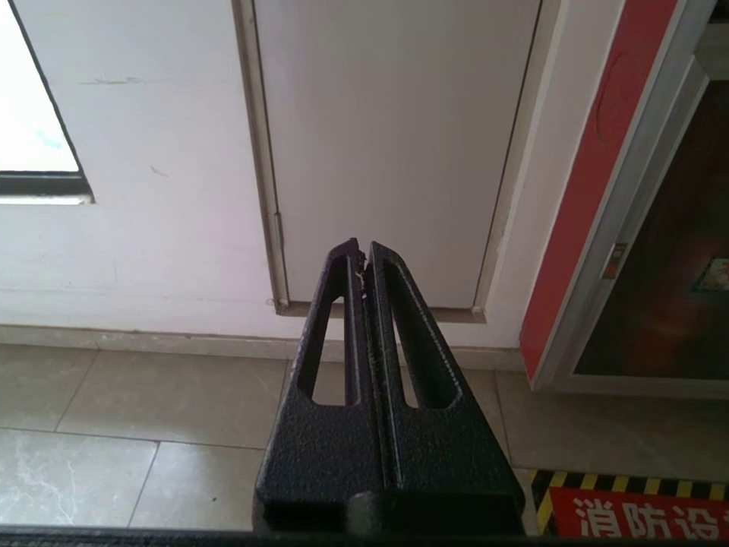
**Question:** The spot at (716,250): more than 200 cm from the lens or not?
**Answer:** No

**Question:** The spot at (486,29): more than 50 cm from the lens or not?
**Answer:** Yes

**Question:** The spot at (132,496): more than 200 cm from the lens or not?
**Answer:** No

**Question:** The spot at (557,362): more than 260 cm from the lens or not?
**Answer:** No

**Question:** The spot at (23,112): more than 200 cm from the lens or not?
**Answer:** No

**Question:** The spot at (526,172): more than 70 cm from the lens or not?
**Answer:** Yes

